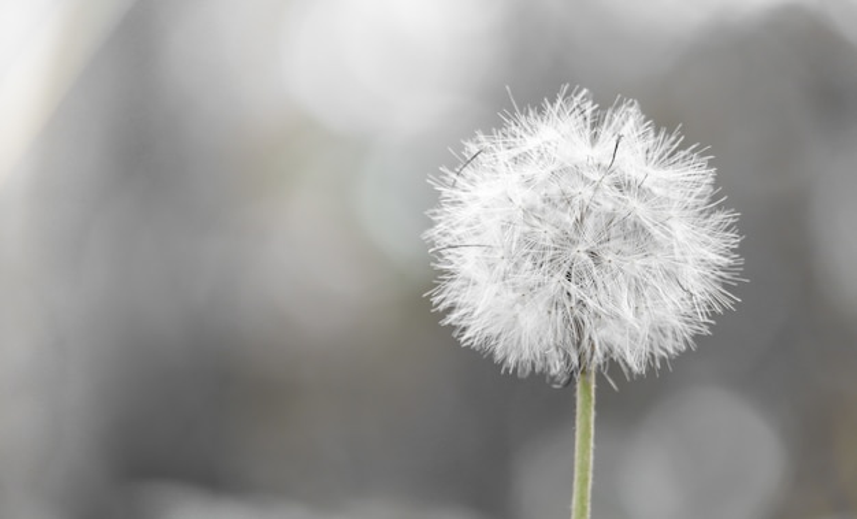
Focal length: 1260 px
**How far is it from the fluffy white seed located at x=581, y=240 over to the point at x=679, y=167?**
2 cm

**How far is it from the point at x=475, y=247 over to the point at x=477, y=171?**
1 cm

**How far off is the fluffy white seed from whoever took this picture?**
16 cm

